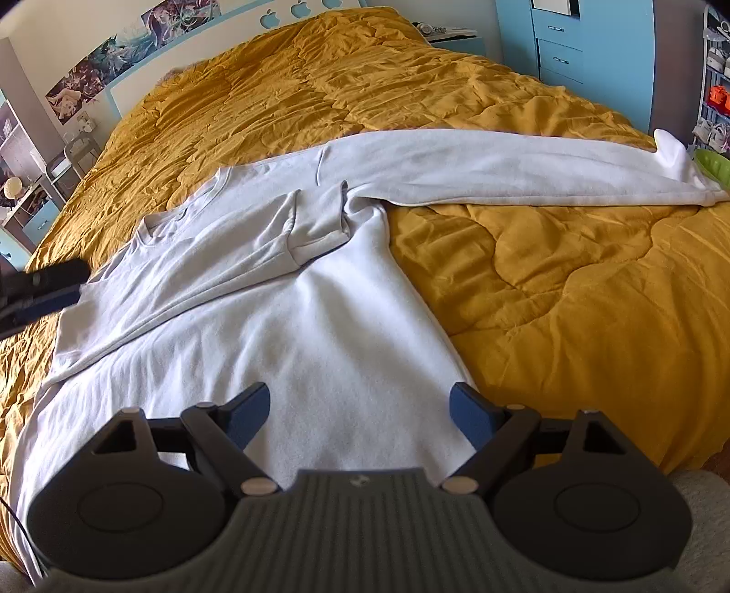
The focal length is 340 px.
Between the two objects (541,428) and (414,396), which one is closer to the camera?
(541,428)

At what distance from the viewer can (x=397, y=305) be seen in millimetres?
198

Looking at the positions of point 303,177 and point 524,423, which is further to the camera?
point 303,177

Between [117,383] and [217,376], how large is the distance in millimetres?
125

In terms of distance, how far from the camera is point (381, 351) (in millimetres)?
189

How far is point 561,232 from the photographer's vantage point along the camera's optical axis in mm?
222

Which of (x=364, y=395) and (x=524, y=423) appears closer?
(x=524, y=423)

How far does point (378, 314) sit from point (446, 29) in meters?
1.790

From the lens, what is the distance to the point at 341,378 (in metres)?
0.187

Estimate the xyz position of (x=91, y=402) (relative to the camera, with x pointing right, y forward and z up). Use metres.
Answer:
(-0.258, 0.242, -0.089)

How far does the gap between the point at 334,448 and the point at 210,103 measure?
149.0cm

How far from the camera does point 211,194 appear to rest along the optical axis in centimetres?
45.5

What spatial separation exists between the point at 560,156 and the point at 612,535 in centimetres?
33.7

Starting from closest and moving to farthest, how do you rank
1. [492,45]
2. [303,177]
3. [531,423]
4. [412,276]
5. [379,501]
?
1. [379,501]
2. [531,423]
3. [412,276]
4. [303,177]
5. [492,45]

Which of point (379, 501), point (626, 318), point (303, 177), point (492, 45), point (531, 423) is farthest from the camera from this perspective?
point (492, 45)

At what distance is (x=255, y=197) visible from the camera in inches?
15.99

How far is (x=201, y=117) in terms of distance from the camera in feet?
3.414

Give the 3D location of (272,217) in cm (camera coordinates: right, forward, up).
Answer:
(-8.8, 32.0, 9.0)

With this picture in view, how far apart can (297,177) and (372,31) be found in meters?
1.218

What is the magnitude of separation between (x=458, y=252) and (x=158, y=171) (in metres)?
0.843

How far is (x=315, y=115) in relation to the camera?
0.567m

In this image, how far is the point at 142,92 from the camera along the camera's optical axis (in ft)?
4.333

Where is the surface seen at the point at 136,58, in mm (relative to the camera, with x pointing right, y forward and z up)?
(-1253, 1190, 1392)
